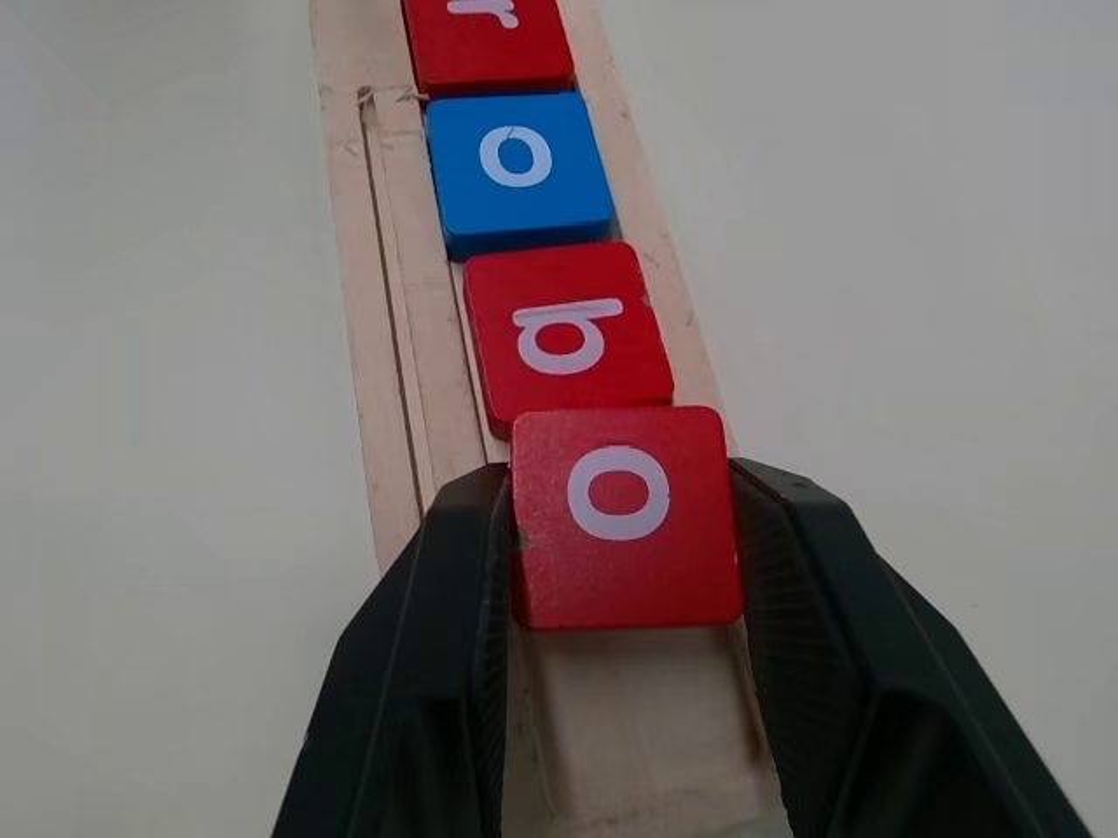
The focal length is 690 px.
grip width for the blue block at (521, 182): 3.1 centimeters.
